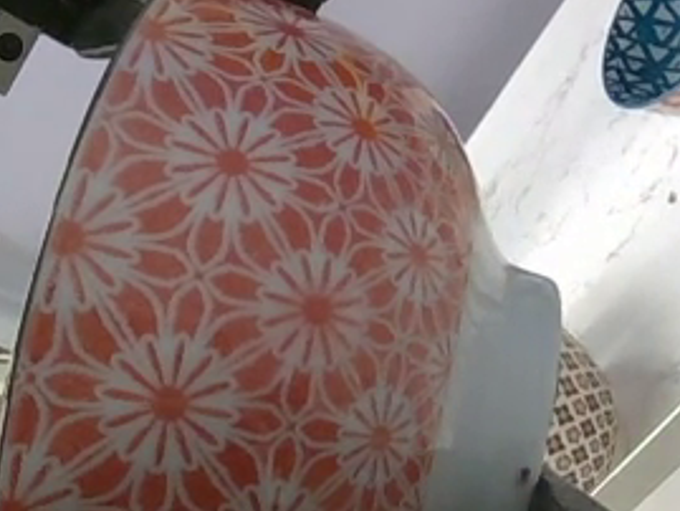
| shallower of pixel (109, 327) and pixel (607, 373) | pixel (109, 327) |
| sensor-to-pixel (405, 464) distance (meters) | 0.11 |
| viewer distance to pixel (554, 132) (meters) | 0.66 |
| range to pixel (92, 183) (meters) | 0.10 |
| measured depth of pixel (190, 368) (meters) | 0.10 |
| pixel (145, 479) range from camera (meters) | 0.10 |
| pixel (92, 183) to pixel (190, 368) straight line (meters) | 0.02 |
